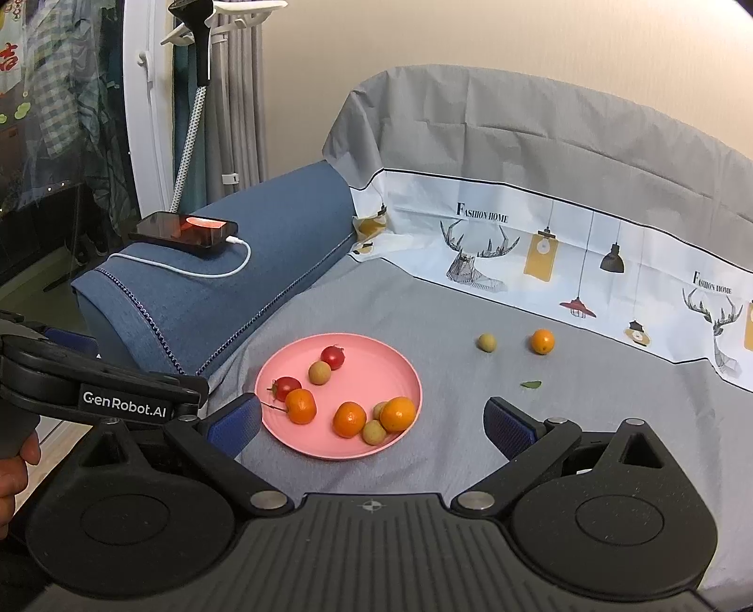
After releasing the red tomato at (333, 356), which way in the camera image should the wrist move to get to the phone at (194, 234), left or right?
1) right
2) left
2) left
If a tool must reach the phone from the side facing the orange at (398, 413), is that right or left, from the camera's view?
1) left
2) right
2) right
